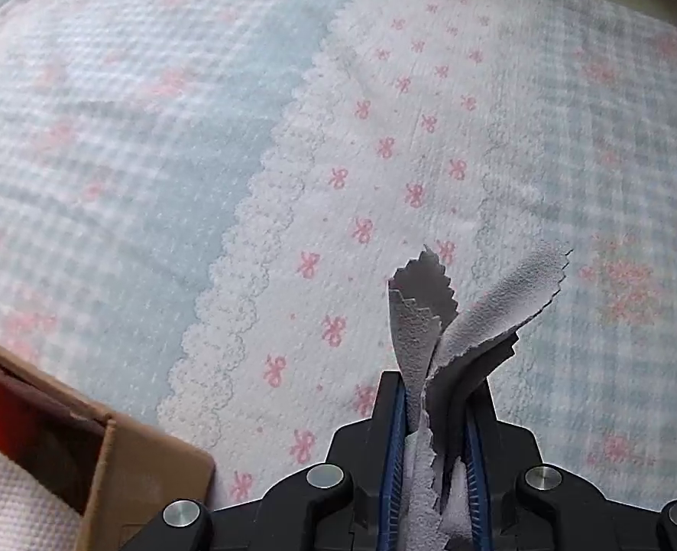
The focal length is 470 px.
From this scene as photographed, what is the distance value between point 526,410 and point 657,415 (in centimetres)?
7.5

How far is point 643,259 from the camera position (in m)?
0.243

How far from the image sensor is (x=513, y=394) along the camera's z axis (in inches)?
8.55

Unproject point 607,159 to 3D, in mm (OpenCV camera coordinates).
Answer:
(184, -82, 282)

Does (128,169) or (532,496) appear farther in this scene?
(128,169)

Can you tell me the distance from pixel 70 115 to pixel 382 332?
0.331m

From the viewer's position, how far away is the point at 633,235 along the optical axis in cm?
25.2

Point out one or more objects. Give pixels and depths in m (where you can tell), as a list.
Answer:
- cardboard box (127, 474): 0.136 m
- grey cloth (434, 520)
- bed cover (204, 145): 0.314 m

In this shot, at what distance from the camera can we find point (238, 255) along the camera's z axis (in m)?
0.271

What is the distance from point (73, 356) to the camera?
25.0 centimetres

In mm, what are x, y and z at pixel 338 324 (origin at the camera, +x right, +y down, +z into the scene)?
(0, 25, 246)

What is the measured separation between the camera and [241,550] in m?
0.067

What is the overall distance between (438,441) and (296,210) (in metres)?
0.201

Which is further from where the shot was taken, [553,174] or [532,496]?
[553,174]

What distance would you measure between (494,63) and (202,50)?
0.821 ft

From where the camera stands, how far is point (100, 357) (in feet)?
0.817

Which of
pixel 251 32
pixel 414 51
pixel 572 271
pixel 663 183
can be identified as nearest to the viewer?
pixel 572 271

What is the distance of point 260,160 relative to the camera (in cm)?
30.3
